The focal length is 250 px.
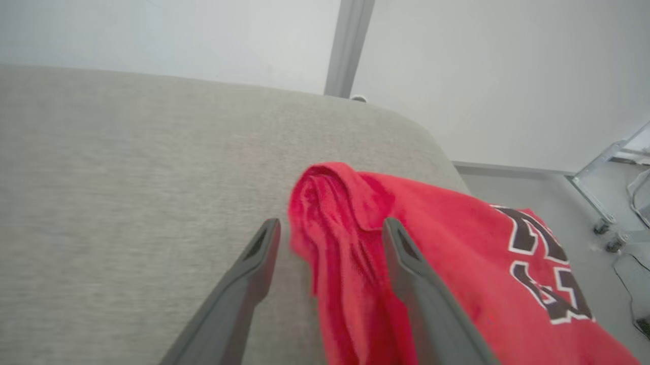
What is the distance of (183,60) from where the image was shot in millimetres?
419

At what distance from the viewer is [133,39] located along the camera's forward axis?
0.373 metres

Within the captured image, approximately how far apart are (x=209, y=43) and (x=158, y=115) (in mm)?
231

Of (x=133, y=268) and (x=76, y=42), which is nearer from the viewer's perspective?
(x=133, y=268)

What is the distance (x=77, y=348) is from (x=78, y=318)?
15mm

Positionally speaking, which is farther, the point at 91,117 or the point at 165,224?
the point at 91,117

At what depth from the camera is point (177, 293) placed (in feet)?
0.471

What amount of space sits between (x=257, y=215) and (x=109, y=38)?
15.92 inches

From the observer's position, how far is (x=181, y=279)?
0.149 meters

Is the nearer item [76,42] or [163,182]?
[163,182]

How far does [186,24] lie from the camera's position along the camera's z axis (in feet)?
1.250

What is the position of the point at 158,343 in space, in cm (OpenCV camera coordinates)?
(-8.5, 8.4, 12.5)

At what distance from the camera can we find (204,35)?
0.401 m

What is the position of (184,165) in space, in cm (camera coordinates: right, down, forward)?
(-11.8, -1.4, 21.0)

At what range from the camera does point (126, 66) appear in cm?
39.7

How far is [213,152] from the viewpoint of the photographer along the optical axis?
229 mm

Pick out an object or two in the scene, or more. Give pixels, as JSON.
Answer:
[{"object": "garment", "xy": [457, 263]}, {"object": "floor", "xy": [574, 202]}]

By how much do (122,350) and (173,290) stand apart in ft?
0.114
